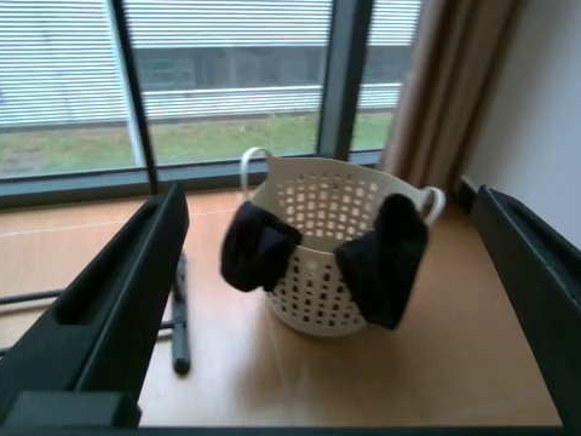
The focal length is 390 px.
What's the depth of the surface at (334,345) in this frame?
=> Looks like 0.927 meters.
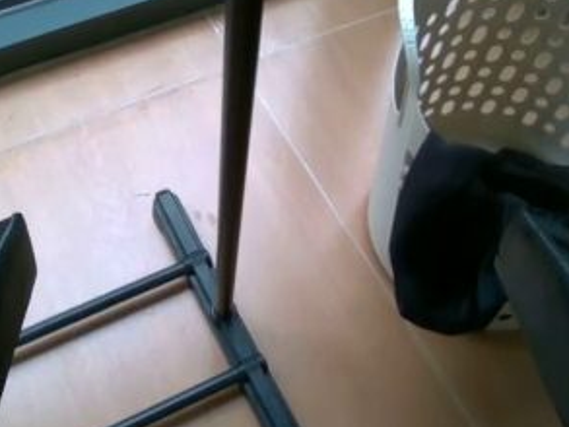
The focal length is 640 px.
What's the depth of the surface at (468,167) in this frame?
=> Looks like 0.572 meters.
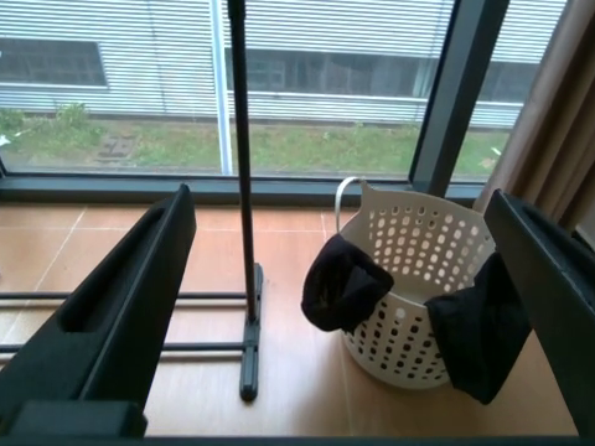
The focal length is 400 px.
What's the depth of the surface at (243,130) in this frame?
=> Looks like 0.755 meters.
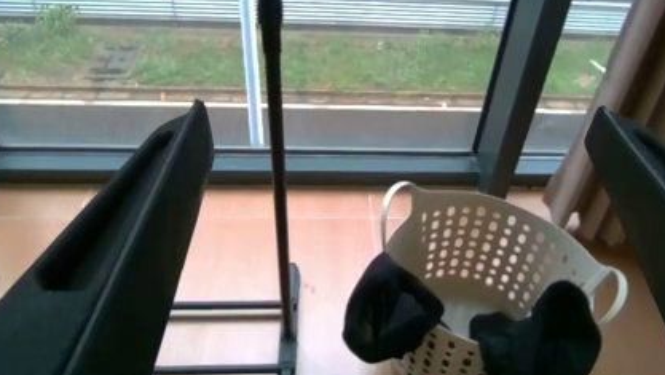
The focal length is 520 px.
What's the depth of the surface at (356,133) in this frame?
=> Looks like 1.565 meters.
